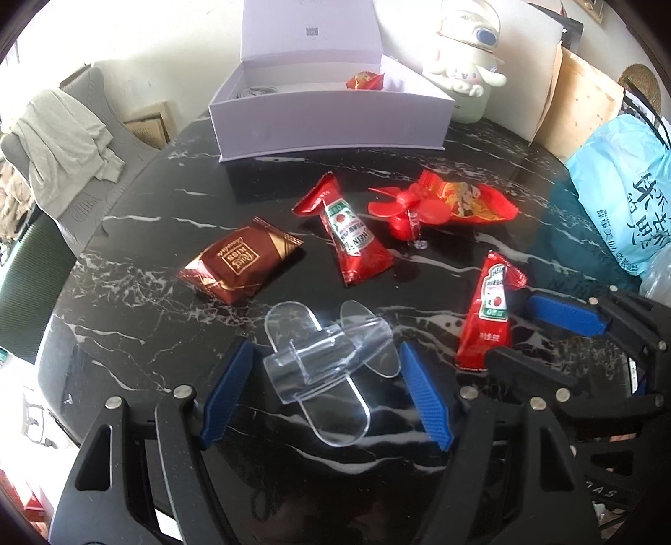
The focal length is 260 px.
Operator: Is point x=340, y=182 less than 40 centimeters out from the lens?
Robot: Yes.
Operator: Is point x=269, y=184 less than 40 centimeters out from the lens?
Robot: Yes.
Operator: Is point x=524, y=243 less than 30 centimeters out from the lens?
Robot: Yes.
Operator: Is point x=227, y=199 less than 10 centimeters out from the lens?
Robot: No.
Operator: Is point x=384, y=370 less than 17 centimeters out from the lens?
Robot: Yes.
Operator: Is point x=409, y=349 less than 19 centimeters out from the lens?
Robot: Yes.
